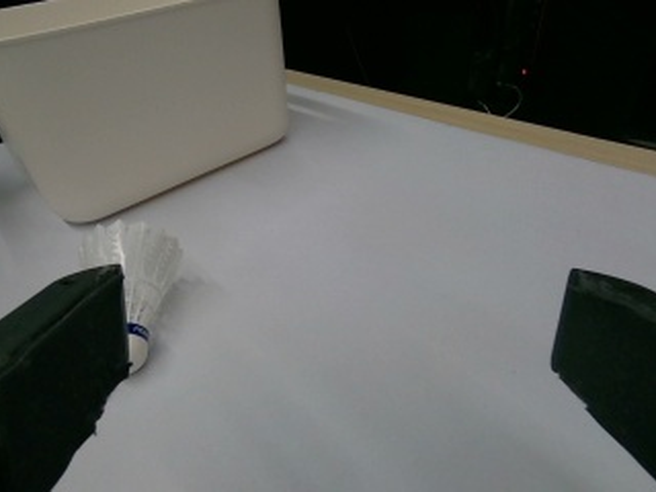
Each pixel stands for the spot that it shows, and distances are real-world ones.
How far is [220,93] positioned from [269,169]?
0.261ft

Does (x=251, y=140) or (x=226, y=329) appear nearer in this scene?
(x=226, y=329)

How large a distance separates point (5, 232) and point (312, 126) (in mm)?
312

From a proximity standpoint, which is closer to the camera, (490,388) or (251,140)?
(490,388)

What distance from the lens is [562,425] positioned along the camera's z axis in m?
0.201

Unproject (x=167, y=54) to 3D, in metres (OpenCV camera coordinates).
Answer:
(-0.123, -0.146, 0.331)

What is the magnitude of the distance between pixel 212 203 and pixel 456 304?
0.705ft

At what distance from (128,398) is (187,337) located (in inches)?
1.82

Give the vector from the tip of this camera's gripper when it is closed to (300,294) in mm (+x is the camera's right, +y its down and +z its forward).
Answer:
(-18, 24, 165)

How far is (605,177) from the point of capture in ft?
1.188

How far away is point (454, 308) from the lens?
26.0cm

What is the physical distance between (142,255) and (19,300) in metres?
0.117

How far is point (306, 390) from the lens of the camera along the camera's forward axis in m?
0.223

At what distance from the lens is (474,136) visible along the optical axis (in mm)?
436

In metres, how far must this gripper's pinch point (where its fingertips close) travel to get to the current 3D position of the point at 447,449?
0.126

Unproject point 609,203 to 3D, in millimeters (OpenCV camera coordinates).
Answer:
(200, -30, 333)

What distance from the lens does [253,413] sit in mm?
214

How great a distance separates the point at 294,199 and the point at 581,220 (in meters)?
0.209

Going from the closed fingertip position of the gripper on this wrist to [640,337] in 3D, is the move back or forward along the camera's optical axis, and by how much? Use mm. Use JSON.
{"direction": "back", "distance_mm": 44}

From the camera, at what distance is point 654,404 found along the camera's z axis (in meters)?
0.067

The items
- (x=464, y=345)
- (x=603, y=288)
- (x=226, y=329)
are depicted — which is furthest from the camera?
(x=226, y=329)

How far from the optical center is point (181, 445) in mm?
203

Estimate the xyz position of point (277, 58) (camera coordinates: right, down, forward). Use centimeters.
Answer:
(-4.7, -17.3, 40.7)

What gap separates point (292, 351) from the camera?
24.3 cm

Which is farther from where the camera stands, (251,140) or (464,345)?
(251,140)

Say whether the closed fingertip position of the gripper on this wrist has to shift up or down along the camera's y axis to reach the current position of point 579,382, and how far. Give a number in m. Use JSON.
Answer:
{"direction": "down", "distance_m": 0.017}

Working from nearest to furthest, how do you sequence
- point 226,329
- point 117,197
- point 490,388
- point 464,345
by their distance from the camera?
point 490,388 < point 464,345 < point 226,329 < point 117,197
